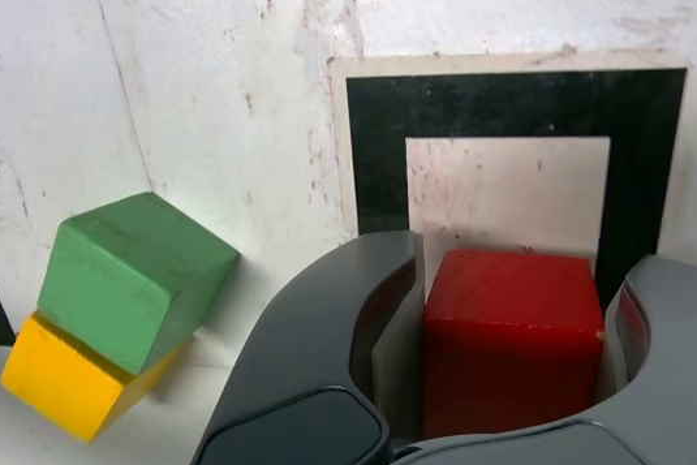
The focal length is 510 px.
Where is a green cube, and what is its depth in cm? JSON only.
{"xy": [138, 274], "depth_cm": 15.3}
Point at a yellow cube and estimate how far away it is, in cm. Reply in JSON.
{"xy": [54, 371], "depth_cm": 17.4}
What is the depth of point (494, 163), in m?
0.16
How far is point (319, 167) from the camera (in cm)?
16.7
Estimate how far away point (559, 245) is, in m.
0.16
